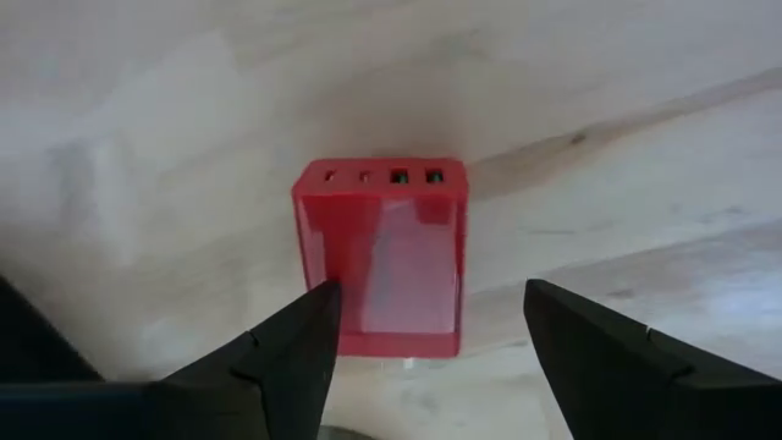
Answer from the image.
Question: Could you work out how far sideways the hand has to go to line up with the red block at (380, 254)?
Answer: Left: 14 millimetres

